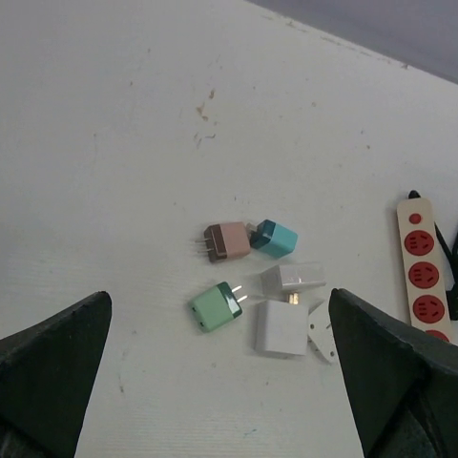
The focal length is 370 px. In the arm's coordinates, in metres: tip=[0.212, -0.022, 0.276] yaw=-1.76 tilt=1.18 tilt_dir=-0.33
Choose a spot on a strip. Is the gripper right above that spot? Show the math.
Strip: at (422, 272)
Spot straight below the gripper: (151, 331)
Error right in the picture ≈ 0.343 m
Error up in the picture ≈ 0.078 m
Picture right, in the arm's axes = (cos(yaw), sin(yaw)) = (cos(-1.76), sin(-1.76)) = (-0.188, -0.982)
Picture up, in the arm's axes = (-sin(yaw), cos(yaw)) = (0.982, -0.188)
Move = error right · picture right + error up · picture up = 0.343 · (-0.188, -0.982) + 0.078 · (0.982, -0.188) = (0.012, -0.351) m
Goal = tip + move = (0.212, -0.022) + (0.012, -0.351) = (0.224, -0.373) m
Distance to move = √(0.012² + (-0.351)²) = 0.351 m
Lined up (within 0.02 m)? 0.351 ≥ 0.02, so no
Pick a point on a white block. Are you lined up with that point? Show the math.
White block: at (281, 327)
Spot straight below the gripper: (151, 331)
Error right in the picture ≈ 0.139 m
Error up in the picture ≈ 0.004 m
Picture right, in the arm's axes = (cos(yaw), sin(yaw)) = (cos(-1.76), sin(-1.76)) = (-0.188, -0.982)
Picture up, in the arm's axes = (-sin(yaw), cos(yaw)) = (0.982, -0.188)
Move = error right · picture right + error up · picture up = 0.139 · (-0.188, -0.982) + 0.004 · (0.982, -0.188) = (-0.022, -0.137) m
Goal = tip + move = (0.212, -0.022) + (-0.022, -0.137) = (0.190, -0.159) m
Distance to move = √((-0.022)² + (-0.137)²) = 0.139 m
Lined up (within 0.02 m)? 0.139 ≥ 0.02, so no
